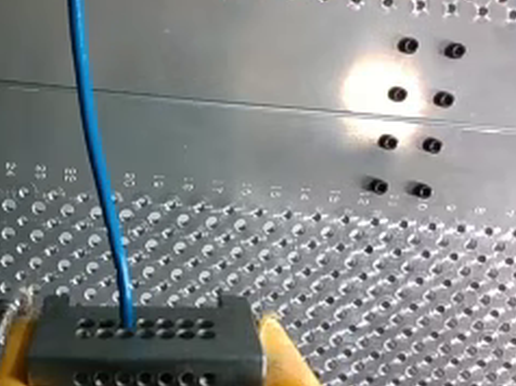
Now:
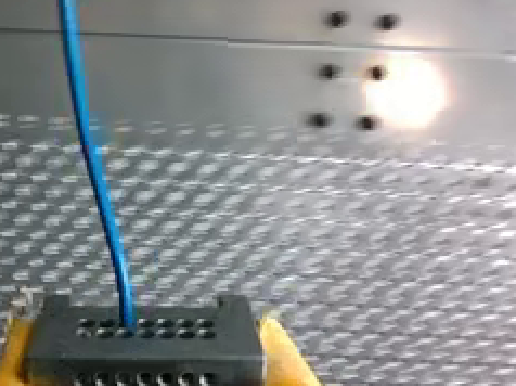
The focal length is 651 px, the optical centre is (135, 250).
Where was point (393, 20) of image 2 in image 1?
[456, 97]
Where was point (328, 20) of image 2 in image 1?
[388, 93]
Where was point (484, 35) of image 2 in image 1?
out of view
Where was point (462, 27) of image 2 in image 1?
out of view
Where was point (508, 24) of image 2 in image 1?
out of view
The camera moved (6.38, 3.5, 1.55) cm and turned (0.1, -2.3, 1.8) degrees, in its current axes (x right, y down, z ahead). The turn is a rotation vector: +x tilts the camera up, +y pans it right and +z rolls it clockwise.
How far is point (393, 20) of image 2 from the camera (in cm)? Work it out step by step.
Match in image 1: (456, 97)
Lens distortion: small
With the camera's turn undone = (456, 97) rotated by (-0.1, 2.3, -1.8) degrees = (484, 84)
Parallax in x = 484 - 393 = 91 px
Pixels from centre = 484 - 135 = 349 px
Depth = (focal length × move right - pixels from centre × move ahead) / parallax = (651 × 6.38 - 349 × 1.55) / 91 = (4153.38 - 540.95) / 91 = 3612.43 / 91 = 39.7 cm
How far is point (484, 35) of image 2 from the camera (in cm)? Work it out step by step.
Match in image 1: out of view, so can't triangulate
Depth ≈ 40.1 cm
